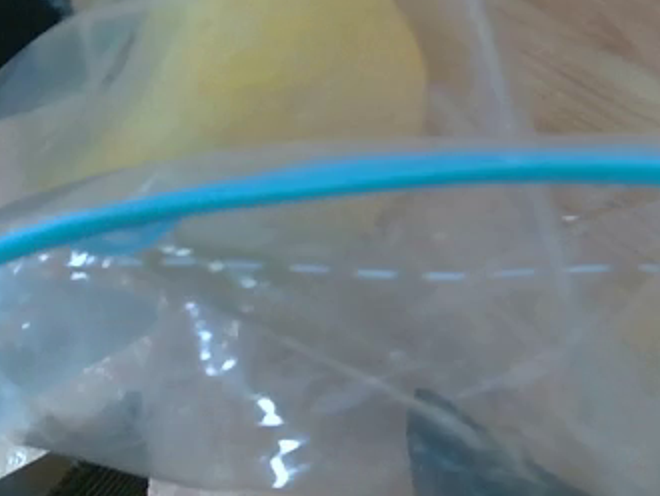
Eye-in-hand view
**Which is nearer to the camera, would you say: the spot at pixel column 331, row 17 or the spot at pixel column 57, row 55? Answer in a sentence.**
The spot at pixel column 57, row 55 is closer to the camera.

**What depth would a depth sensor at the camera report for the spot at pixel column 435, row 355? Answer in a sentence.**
It's roughly 0.15 m from the lens.

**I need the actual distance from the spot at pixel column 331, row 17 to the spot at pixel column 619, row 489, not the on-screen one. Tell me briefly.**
Roughly 0.10 m in a straight line.

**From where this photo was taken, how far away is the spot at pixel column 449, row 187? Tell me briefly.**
About 0.14 m from the camera.

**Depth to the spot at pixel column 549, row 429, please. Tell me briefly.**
About 0.14 m from the camera.

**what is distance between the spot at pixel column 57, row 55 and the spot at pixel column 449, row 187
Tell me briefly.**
Somewhere around 0.08 m.

